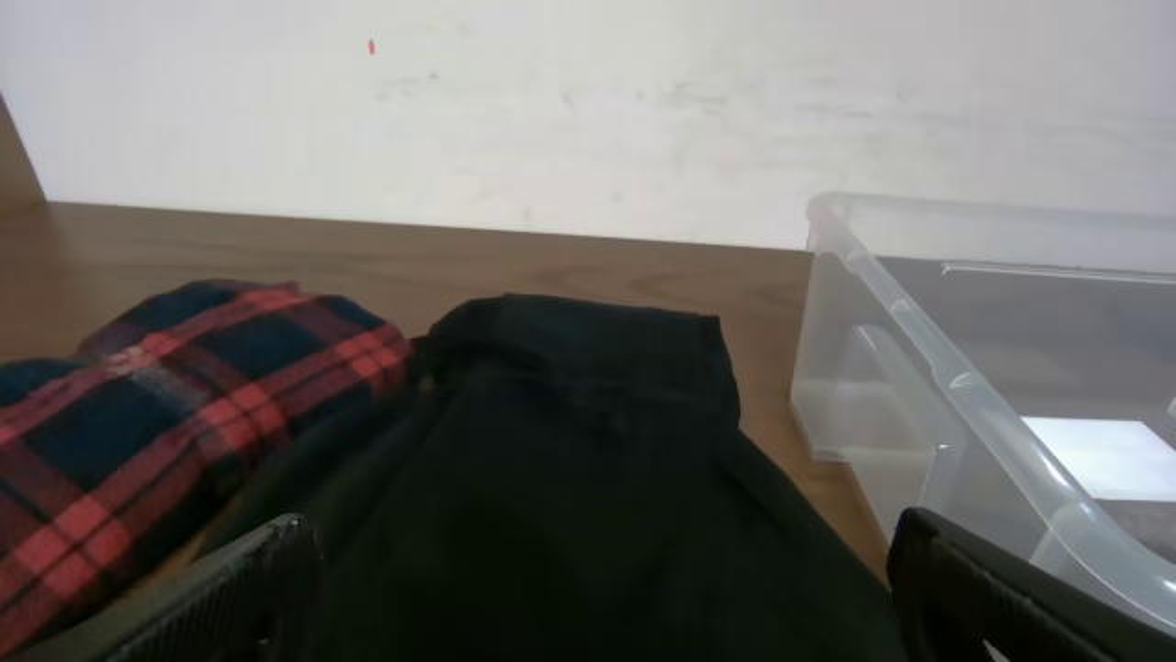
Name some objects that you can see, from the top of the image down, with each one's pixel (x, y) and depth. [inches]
1. clear plastic bin: [1007, 374]; 16.2 in
2. red plaid cloth: [113, 456]; 10.0 in
3. black cloth: [554, 479]; 10.9 in

